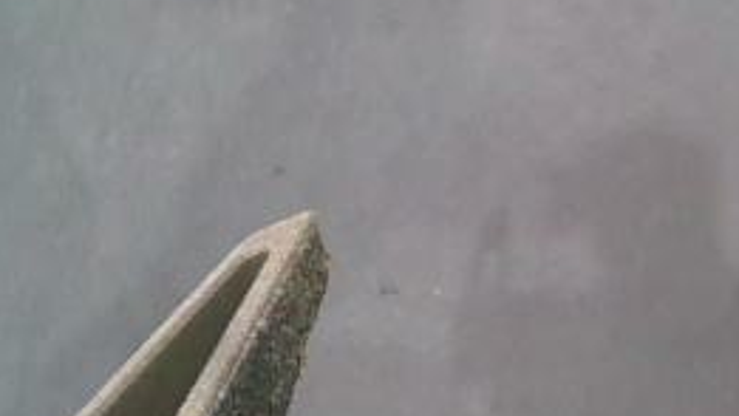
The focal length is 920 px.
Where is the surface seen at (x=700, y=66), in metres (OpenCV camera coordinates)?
(0.120, -0.052, 0.322)

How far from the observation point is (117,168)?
0.35m

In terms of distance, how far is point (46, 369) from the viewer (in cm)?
32.4

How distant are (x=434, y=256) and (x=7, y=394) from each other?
5.58 inches

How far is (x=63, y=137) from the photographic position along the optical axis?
355mm

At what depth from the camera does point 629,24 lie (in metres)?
0.33

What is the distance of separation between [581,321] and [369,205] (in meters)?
0.08

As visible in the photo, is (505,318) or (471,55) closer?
(505,318)

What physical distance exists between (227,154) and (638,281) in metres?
0.15

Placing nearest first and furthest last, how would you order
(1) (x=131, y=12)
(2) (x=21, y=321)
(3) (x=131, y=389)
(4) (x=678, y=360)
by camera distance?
1. (3) (x=131, y=389)
2. (4) (x=678, y=360)
3. (2) (x=21, y=321)
4. (1) (x=131, y=12)

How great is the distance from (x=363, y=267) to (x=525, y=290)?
5.5 cm

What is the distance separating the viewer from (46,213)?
345 mm

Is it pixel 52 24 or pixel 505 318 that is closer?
pixel 505 318

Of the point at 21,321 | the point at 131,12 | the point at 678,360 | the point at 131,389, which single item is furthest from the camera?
the point at 131,12

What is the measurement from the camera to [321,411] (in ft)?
0.99

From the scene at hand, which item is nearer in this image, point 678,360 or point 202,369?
point 202,369

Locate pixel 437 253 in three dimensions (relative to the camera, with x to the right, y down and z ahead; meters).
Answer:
(0.024, 0.015, 0.314)

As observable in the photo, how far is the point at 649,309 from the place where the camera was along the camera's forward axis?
293 millimetres

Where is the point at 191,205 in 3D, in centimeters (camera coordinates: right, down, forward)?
(-5.8, 0.0, 33.7)

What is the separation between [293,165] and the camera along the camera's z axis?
335 millimetres

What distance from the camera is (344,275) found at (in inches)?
12.47

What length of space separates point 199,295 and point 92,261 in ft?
0.78

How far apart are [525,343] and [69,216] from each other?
160mm
